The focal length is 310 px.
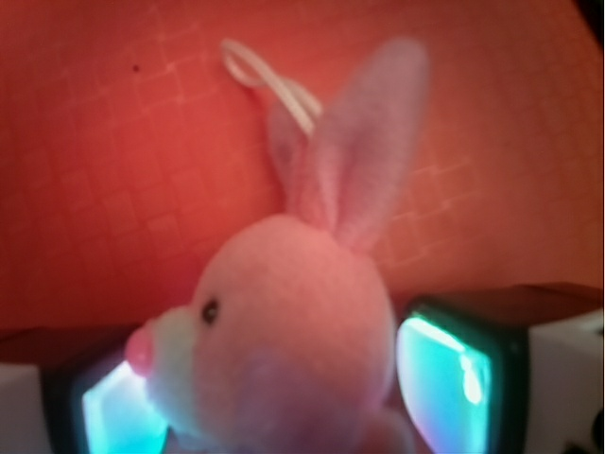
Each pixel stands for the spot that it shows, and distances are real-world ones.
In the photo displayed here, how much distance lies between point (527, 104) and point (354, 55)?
0.053m

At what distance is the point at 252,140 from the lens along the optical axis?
8.0 centimetres

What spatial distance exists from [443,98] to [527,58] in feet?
0.110

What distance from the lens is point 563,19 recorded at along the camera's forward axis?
0.087 metres

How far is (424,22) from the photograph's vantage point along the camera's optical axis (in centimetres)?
8.4

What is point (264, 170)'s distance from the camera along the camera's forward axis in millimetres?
80

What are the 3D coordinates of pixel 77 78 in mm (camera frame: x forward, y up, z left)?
(79, 41, 57)

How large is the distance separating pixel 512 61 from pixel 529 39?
0.012 meters

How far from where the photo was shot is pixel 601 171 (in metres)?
0.085

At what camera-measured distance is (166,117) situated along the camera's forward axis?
3.14 inches

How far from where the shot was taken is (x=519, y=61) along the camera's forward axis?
85 mm

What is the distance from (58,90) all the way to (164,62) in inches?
1.19

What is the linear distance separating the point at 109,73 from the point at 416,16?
87mm

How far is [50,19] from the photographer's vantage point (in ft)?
0.261

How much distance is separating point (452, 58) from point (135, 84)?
8.7 centimetres

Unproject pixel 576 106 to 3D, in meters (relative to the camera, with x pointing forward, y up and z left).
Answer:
(0.085, 0.038, -0.089)

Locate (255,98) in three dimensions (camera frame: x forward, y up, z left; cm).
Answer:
(8.1, 3.5, 0.8)

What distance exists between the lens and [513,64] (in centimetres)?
8.5
